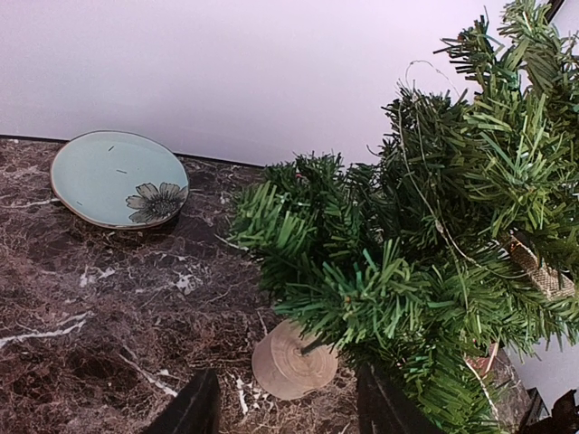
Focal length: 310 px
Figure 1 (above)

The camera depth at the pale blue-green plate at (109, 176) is 37.9 cm.
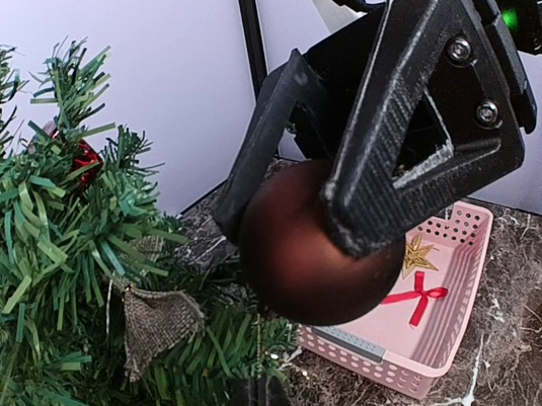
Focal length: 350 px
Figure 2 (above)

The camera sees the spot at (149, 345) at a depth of 11.9 cm.
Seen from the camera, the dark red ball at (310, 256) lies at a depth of 7.7 cm.
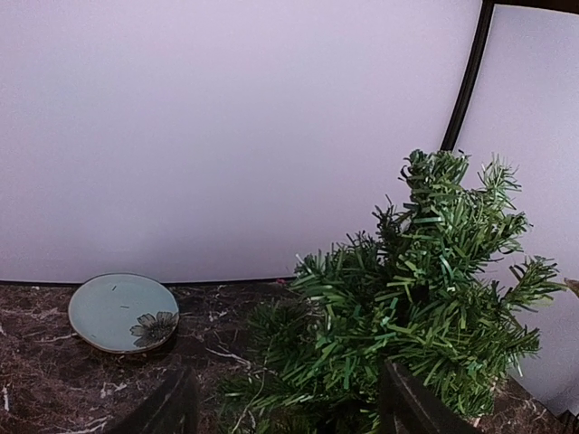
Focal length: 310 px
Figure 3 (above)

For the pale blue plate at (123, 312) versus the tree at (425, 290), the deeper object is the pale blue plate.
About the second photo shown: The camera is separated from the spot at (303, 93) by 13.5 cm.
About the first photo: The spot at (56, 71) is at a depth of 32.9 cm.
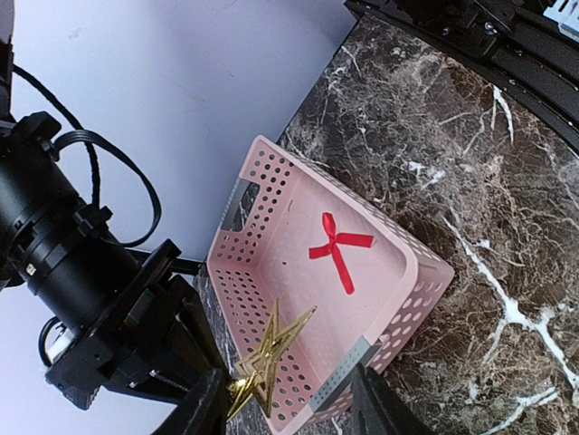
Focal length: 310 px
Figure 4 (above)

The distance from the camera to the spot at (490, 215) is 20.3 cm.
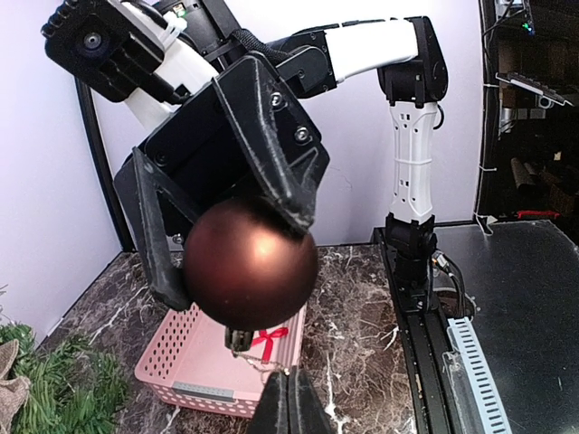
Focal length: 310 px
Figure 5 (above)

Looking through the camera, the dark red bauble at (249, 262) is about 8.6 cm away.
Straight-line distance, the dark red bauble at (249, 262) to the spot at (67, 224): 77.8 cm.
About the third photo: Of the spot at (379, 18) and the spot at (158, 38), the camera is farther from the spot at (379, 18).
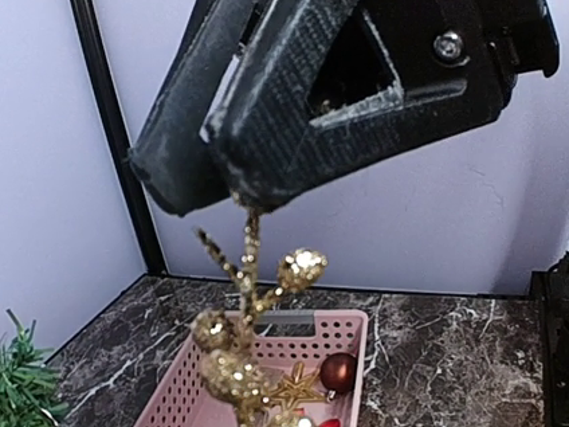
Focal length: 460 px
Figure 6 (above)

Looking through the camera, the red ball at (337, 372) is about 48.8 cm away.
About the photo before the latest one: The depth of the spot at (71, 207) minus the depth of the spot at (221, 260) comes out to 58.2 cm.
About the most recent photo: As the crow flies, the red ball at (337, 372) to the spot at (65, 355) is 45.0 cm.
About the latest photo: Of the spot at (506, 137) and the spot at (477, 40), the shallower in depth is the spot at (477, 40).
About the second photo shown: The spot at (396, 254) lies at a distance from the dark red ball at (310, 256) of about 2.4 cm.
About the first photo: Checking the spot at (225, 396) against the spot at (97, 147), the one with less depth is the spot at (225, 396).
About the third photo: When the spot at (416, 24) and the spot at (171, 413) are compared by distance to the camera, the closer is the spot at (171, 413).
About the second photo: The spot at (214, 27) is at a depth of 70.2 cm.
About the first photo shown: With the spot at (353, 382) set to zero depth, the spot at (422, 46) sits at 18.8 cm.
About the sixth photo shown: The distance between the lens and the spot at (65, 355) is 65.8 cm.
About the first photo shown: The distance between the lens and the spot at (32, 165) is 32.4 cm.
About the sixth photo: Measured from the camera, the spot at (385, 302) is 66.6 cm away.
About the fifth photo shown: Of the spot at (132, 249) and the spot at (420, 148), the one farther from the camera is the spot at (132, 249).
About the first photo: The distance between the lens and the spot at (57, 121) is 38.5 cm.
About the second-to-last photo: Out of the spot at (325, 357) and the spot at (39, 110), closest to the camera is the spot at (325, 357).
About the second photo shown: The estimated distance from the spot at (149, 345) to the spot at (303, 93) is 11.6 cm.
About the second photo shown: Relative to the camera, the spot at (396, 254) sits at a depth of 8.4 cm.
